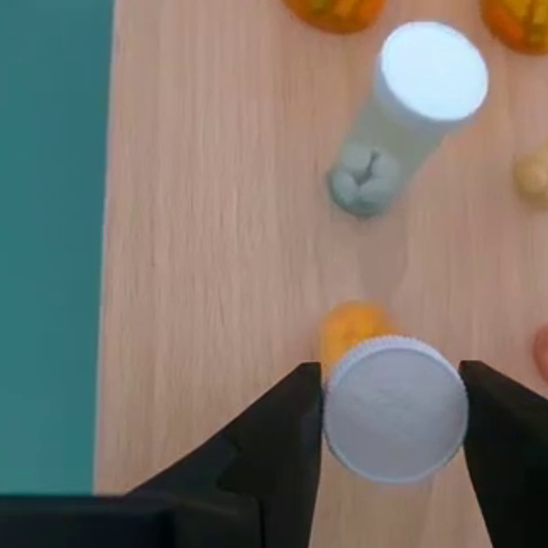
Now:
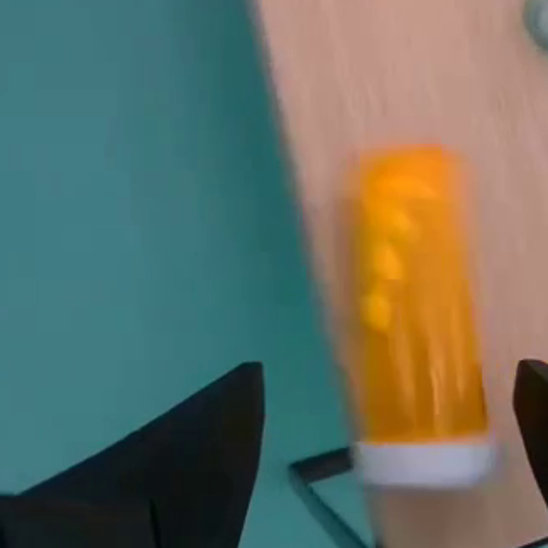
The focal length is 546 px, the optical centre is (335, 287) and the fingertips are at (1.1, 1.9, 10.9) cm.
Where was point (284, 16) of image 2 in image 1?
[129, 156]
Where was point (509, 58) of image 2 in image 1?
[309, 208]
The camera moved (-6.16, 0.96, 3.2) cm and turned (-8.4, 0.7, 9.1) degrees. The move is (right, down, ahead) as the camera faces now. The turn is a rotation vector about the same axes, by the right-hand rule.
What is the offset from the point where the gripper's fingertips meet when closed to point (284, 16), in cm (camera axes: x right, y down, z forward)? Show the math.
In image 1: (129, 156)
Lens distortion: small
With the camera's turn undone = (129, 156) rotated by (8.4, -0.7, -9.1) degrees = (87, 104)
Parallax in x = 87 − 284 = -197 px
Pixels from centre = 87 − 335 = -248 px
Depth = (focal length × move right − pixels from centre × move ahead) / parallax = (546 × (-6.16) − (-248) × 3.2) / (-197) = (-3363.36 − (-793.6)) / (-197) = -2569.76 / (-197) = 13.0 cm
Right of the camera = (x − centre x) × depth / focal length = (284 − 335) × 13.0 / 546 = -1.2 cm
Down from the camera = (y − centre y) × depth / focal length = (16 − 287) × 13.0 / 546 = -6.5 cm
Offset = (right, down, depth) − fingertips = (-1.2, -6.5, 13.0) − (1.1, 1.9, 10.9) = (-2.3, -8.4, 2.1) cm
Would the fingertips close on that exact spot? no
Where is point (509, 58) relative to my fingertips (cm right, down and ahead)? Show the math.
In image 1: (309, 208)
Lens distortion: small
With the camera's turn undone = (309, 208) rotated by (8.4, -0.7, -9.1) degrees = (282, 130)
Parallax in x = 282 − 509 = -227 px
Pixels from centre = 282 − 335 = -53 px
Depth = (focal length × move right − pixels from centre × move ahead) / parallax = (546 × (-6.16) − (-53) × 3.2) / (-227) = (-3363.36 − (-169.6)) / (-227) = -3193.76 / (-227) = 14.1 cm
Right of the camera = (x − centre x) × depth / focal length = (509 − 335) × 14.1 / 546 = 4.5 cm
Down from the camera = (y − centre y) × depth / focal length = (58 − 287) × 14.1 / 546 = -5.9 cm
Offset = (right, down, depth) − fingertips = (4.5, -5.9, 14.1) − (1.1, 1.9, 10.9) = (3.4, -7.8, 3.2) cm
Would the fingertips close on that exact spot? no
